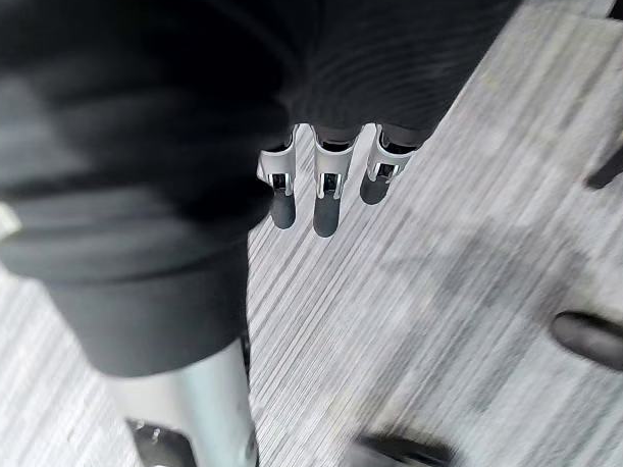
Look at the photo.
- The spot at pixel (245, 451) from the spot at pixel (356, 301), distance? Answer in inches. Round it.
- 21 in
- Give me the depth of the spot at pixel (527, 149). Answer in inches. Round it.
- 21 in
- How far off is the spot at pixel (600, 403) from whoever took this picture? Answer in inches. Round it.
- 17 in
